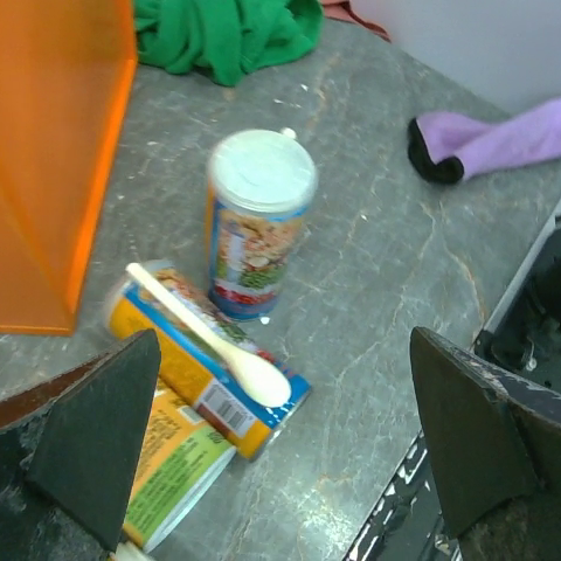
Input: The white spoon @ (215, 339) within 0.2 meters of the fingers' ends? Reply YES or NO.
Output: YES
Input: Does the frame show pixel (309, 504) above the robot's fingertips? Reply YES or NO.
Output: NO
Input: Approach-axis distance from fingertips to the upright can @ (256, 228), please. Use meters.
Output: roughly 0.117 meters
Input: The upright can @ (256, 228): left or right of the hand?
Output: left
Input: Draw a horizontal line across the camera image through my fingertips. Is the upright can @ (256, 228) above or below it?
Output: above
